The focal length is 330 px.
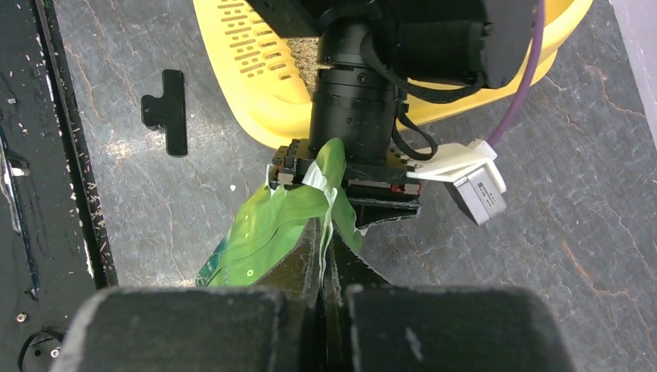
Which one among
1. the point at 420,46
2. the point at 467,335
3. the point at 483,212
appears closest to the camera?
the point at 467,335

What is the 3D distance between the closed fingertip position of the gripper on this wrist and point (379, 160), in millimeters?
89

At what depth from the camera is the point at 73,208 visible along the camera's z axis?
37.7 centimetres

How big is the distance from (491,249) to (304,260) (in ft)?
1.27

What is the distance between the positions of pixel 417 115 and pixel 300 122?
11.6 centimetres

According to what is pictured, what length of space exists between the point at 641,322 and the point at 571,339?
3.88 inches

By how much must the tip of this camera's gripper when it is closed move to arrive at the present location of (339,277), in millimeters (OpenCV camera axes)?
(5, 5, -66)

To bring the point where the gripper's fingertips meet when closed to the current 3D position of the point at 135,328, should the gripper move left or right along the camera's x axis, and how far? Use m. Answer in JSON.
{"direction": "left", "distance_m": 0.016}

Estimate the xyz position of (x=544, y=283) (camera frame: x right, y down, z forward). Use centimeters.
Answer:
(27.6, 12.3, 42.0)

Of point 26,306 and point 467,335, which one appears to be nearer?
point 467,335

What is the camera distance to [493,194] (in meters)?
0.23

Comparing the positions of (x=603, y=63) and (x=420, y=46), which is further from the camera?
(x=603, y=63)

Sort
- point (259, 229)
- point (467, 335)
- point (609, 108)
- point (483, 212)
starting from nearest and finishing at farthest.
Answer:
point (467, 335) < point (259, 229) < point (483, 212) < point (609, 108)

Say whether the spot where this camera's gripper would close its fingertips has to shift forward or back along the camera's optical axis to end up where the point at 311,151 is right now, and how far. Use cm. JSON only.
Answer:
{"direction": "forward", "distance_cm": 7.0}

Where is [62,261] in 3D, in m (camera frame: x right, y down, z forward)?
(-0.298, 0.084, 0.371)

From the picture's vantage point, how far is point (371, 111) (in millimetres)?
205

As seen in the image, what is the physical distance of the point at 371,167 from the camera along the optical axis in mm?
208

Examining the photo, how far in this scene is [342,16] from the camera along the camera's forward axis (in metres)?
0.17

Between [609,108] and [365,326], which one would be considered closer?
[365,326]

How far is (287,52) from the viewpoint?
0.33 metres

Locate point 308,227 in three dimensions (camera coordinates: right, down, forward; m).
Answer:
(-0.007, 0.016, 0.130)

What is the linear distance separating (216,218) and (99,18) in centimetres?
27.7

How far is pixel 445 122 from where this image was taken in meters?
0.42

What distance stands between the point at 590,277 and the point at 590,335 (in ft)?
0.24

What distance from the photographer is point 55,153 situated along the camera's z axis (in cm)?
37.8

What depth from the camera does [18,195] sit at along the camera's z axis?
0.37 meters

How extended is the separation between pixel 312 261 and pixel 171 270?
34.4 centimetres
